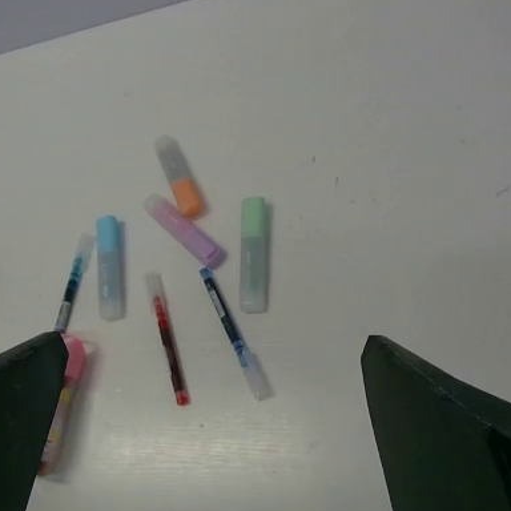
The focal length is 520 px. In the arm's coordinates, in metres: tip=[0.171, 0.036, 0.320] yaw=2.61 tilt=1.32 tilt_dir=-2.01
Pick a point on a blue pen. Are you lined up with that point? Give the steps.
Blue pen: pixel (248, 359)
Where the gripper would land if it went straight down: (354, 457)
Error right in the picture ≈ -0.086 m
Error up in the picture ≈ 0.087 m
Picture right, in the arm's axes = (cos(yaw), sin(yaw)) = (cos(2.61), sin(2.61)) = (-0.862, 0.507)
Picture up, in the arm's axes = (-sin(yaw), cos(yaw)) = (-0.507, -0.862)
Move = error right × picture right + error up × picture up = -0.086 × (-0.862, 0.507) + 0.087 × (-0.507, -0.862) = (0.030, -0.119) m
New position = tip + move = (0.171, 0.036) + (0.030, -0.119) = (0.201, -0.083) m
Length of the move = √(0.030² + (-0.119)²) = 0.123 m
Lined up (within 0.02 m)? 0.123 ≥ 0.02, so no
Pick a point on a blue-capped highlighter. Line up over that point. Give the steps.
Blue-capped highlighter: pixel (111, 289)
Where the gripper would land if it went straight down: (354, 457)
Error right in the picture ≈ -0.233 m
Error up in the picture ≈ 0.174 m
Picture right, in the arm's axes = (cos(yaw), sin(yaw)) = (cos(2.61), sin(2.61)) = (-0.862, 0.507)
Picture up, in the arm's axes = (-sin(yaw), cos(yaw)) = (-0.507, -0.862)
Move = error right × picture right + error up × picture up = -0.233 × (-0.862, 0.507) + 0.174 × (-0.507, -0.862) = (0.113, -0.268) m
New position = tip + move = (0.171, 0.036) + (0.113, -0.268) = (0.284, -0.232) m
Length of the move = √(0.113² + (-0.268)²) = 0.291 m
Lined up already (within 0.02 m)? 0.291 ≥ 0.02, so no
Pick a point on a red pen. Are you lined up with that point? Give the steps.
Red pen: pixel (153, 280)
Where the gripper would land if it went straight down: (354, 457)
Error right in the picture ≈ -0.186 m
Error up in the picture ≈ 0.180 m
Picture right, in the arm's axes = (cos(yaw), sin(yaw)) = (cos(2.61), sin(2.61)) = (-0.862, 0.507)
Picture up, in the arm's axes = (-sin(yaw), cos(yaw)) = (-0.507, -0.862)
Move = error right × picture right + error up × picture up = -0.186 × (-0.862, 0.507) + 0.180 × (-0.507, -0.862) = (0.069, -0.249) m
New position = tip + move = (0.171, 0.036) + (0.069, -0.249) = (0.240, -0.213) m
Length of the move = √(0.069² + (-0.249)²) = 0.258 m
Lined up (within 0.02 m)? 0.258 ≥ 0.02, so no
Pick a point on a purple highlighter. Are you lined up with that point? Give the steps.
Purple highlighter: pixel (164, 213)
Where the gripper would land if it went straight down: (354, 457)
Error right in the picture ≈ -0.176 m
Error up in the picture ≈ 0.255 m
Picture right, in the arm's axes = (cos(yaw), sin(yaw)) = (cos(2.61), sin(2.61)) = (-0.862, 0.507)
Picture up, in the arm's axes = (-sin(yaw), cos(yaw)) = (-0.507, -0.862)
Move = error right × picture right + error up × picture up = -0.176 × (-0.862, 0.507) + 0.255 × (-0.507, -0.862) = (0.022, -0.309) m
New position = tip + move = (0.171, 0.036) + (0.022, -0.309) = (0.193, -0.273) m
Length of the move = √(0.022² + (-0.309)²) = 0.310 m
Lined up (within 0.02 m)? 0.310 ≥ 0.02, so no
